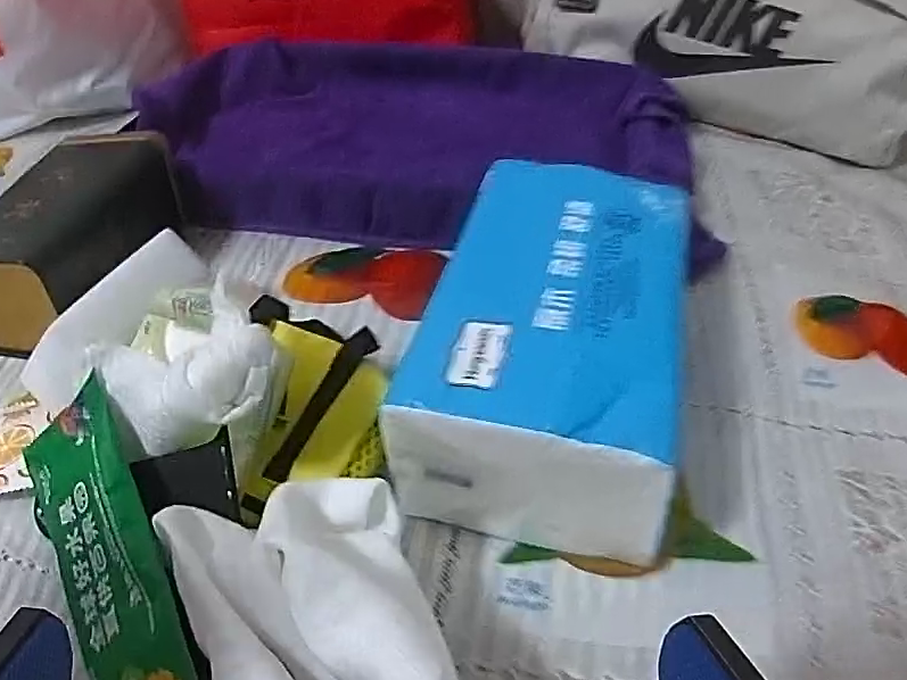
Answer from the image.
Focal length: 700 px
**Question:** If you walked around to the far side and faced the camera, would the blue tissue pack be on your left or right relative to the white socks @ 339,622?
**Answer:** left

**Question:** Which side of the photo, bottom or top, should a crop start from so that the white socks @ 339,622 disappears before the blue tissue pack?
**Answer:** bottom

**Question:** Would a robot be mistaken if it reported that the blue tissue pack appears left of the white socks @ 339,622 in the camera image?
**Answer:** yes

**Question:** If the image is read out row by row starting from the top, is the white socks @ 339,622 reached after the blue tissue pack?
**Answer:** yes

